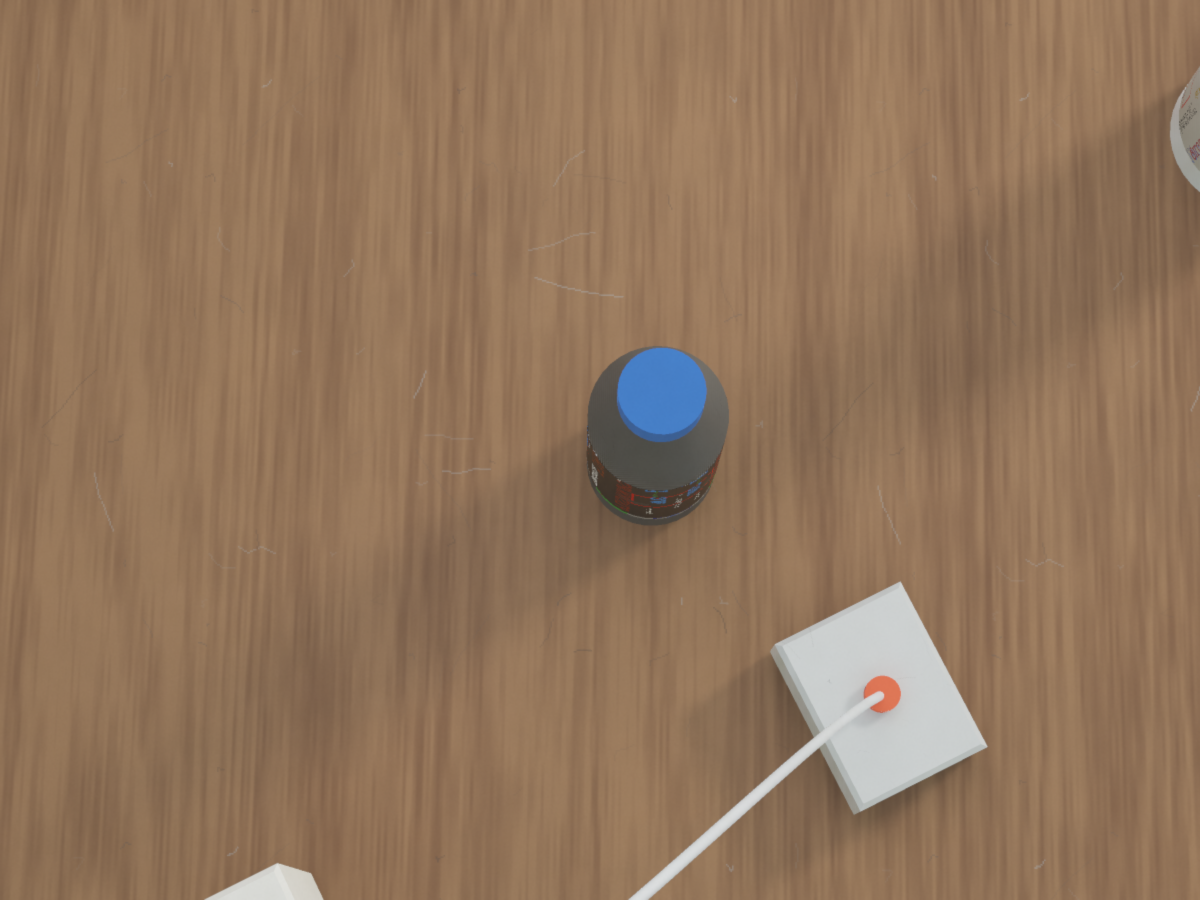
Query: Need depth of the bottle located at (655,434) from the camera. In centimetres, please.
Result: 83.5 centimetres
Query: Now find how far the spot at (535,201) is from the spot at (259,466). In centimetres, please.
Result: 15.0 centimetres
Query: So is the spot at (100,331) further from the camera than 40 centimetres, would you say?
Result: Yes
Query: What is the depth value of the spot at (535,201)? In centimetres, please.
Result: 97.9 centimetres
